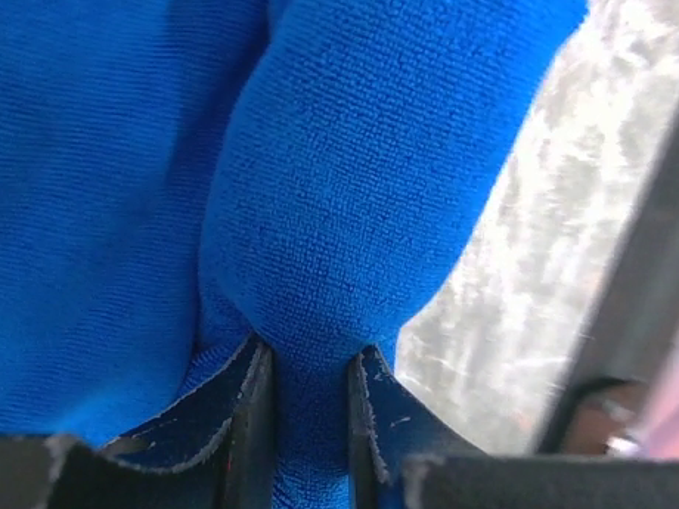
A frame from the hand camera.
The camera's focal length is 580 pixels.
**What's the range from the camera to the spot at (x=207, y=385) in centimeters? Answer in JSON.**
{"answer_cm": 9.9}

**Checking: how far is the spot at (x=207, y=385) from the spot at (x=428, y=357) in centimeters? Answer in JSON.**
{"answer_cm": 14.7}

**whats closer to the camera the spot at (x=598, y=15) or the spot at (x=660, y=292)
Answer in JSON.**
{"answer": "spot at (x=598, y=15)"}

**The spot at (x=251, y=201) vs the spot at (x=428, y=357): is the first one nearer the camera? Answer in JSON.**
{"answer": true}

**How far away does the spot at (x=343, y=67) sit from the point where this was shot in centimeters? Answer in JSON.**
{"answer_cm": 10.8}

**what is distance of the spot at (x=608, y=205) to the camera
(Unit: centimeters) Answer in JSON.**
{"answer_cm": 26.7}

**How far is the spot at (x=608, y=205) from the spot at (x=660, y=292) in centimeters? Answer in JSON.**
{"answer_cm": 10.5}

